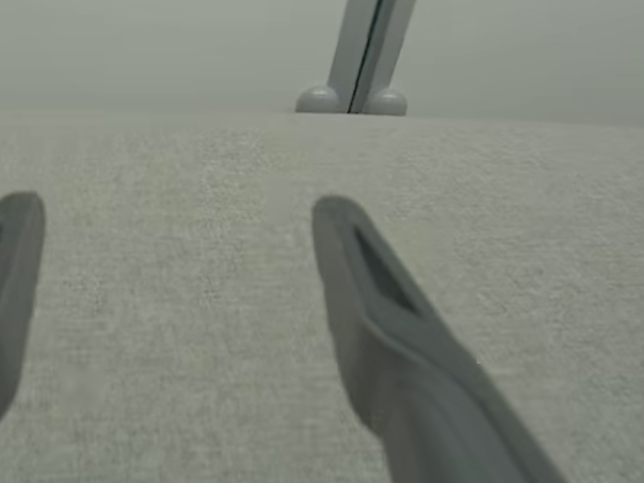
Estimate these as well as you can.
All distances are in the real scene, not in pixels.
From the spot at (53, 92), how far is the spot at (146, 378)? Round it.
48 centimetres

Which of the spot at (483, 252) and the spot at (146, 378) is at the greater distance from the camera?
the spot at (483, 252)

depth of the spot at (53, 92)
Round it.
61 centimetres

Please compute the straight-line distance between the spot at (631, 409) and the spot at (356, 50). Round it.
50 centimetres

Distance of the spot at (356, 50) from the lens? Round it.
67 centimetres

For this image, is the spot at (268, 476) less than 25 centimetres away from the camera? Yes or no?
yes

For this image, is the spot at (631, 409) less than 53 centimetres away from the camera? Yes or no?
yes

